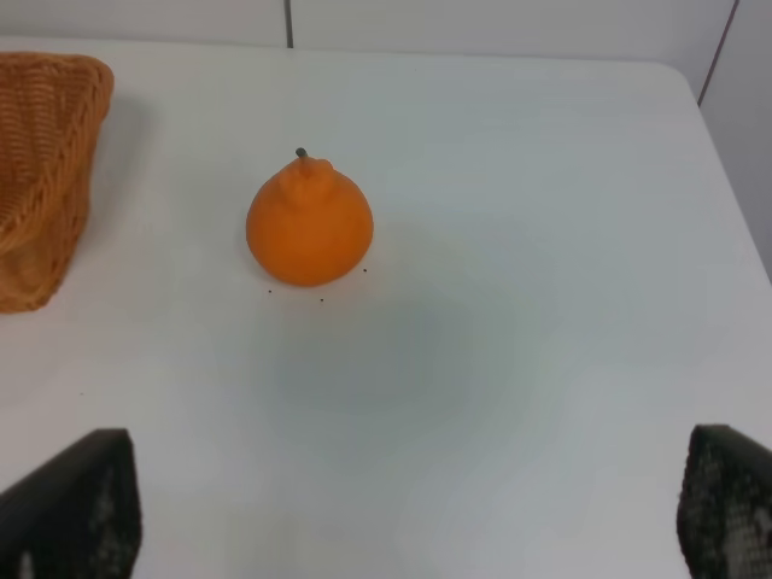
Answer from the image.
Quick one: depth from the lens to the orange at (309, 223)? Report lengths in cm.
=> 44.5 centimeters.
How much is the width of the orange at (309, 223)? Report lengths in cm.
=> 7.7 centimeters.
